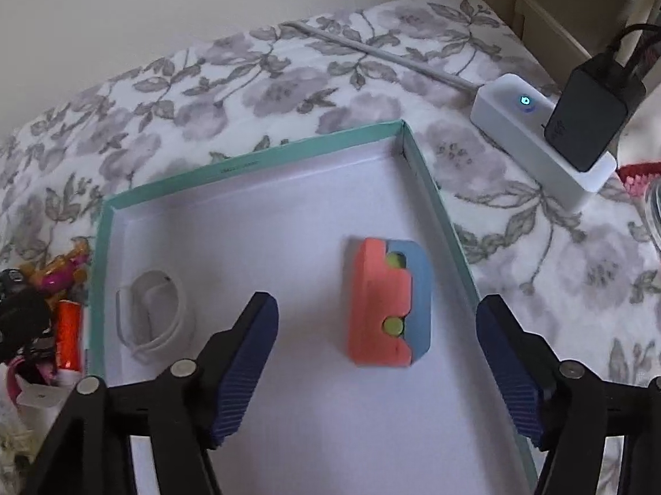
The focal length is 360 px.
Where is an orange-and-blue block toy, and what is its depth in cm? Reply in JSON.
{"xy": [391, 302], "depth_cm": 17.8}
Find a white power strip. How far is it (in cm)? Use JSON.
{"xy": [541, 138], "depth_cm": 22.5}
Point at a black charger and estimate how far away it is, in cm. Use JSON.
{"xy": [593, 112], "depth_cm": 17.5}
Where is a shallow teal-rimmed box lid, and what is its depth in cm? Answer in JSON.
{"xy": [264, 158], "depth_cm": 23.0}
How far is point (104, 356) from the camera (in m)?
0.16
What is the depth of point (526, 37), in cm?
43.6
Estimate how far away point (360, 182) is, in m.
0.24
